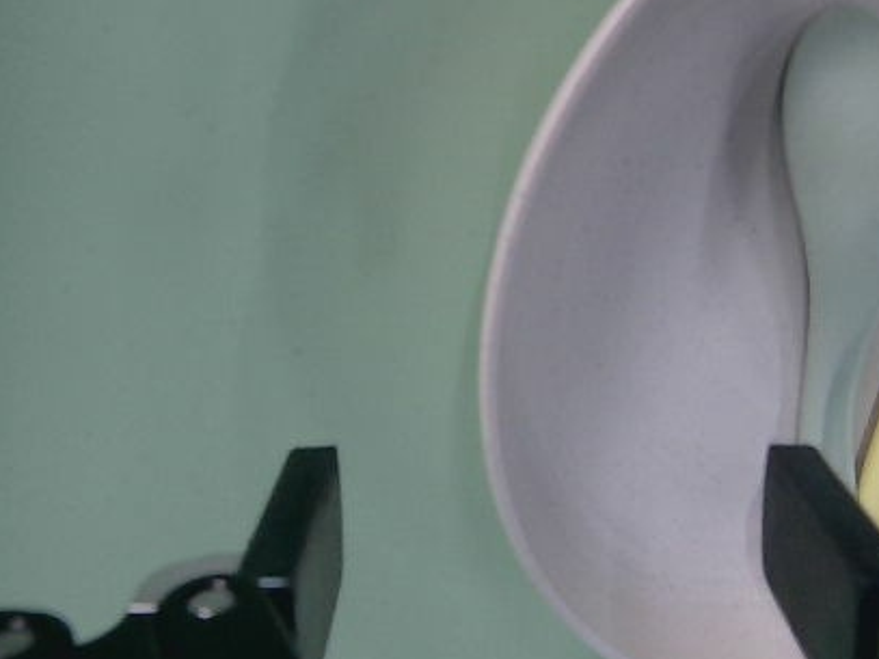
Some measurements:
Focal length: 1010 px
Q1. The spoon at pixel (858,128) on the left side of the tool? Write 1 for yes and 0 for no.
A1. 0

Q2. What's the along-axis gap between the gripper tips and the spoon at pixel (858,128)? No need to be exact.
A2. Approximately 7 centimeters.

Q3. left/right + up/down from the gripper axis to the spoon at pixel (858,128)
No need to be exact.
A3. 7 centimeters to the right; 5 centimeters up.

